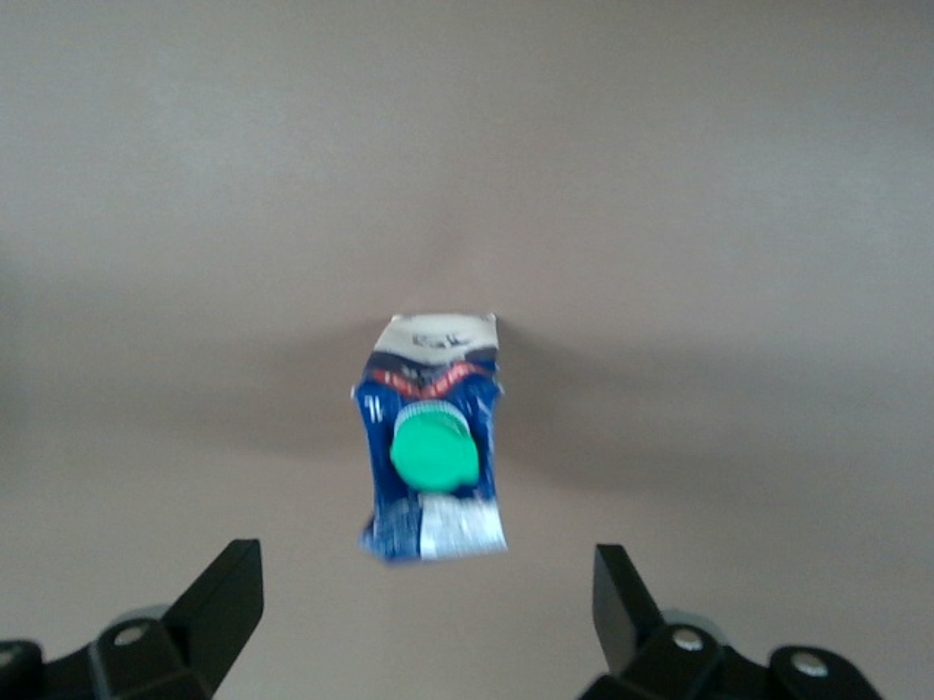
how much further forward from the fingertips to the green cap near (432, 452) 61 mm.
